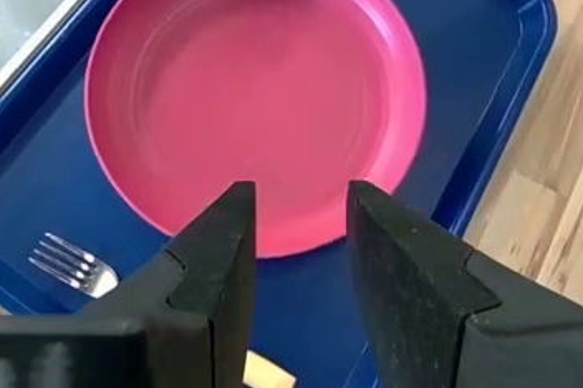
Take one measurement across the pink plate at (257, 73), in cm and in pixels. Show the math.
Actual size ≈ 25.4 cm
Edges: (92, 54), (419, 133)
Size in the image = √((419 - 92)² + (133 - 54)²) = 336 px
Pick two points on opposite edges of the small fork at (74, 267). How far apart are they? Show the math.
Actual size ≈ 2.7 cm
Edges: (66, 284), (83, 249)
Size in the image = √((83 - 66)² + (284 - 249)²) = 39 px
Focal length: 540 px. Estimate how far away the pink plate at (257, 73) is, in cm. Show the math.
Distance = focal length · actual size / size in the image = 540 · 25.4 / 336 = 40.8 cm
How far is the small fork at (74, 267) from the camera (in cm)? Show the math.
Distance = focal length · actual size / size in the image = 540 · 2.7 / 39 = 37.4 cm
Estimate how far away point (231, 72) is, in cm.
43.8
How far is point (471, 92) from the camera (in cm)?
43.9
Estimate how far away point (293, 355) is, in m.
0.363
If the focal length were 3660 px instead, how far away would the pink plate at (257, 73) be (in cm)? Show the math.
Distance = focal length · actual size / size in the image = 3660 · 25.4 / 336 = 276.7 cm
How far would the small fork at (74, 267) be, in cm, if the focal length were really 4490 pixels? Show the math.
Distance = focal length · actual size / size in the image = 4490 · 2.7 / 39 = 310.8 cm
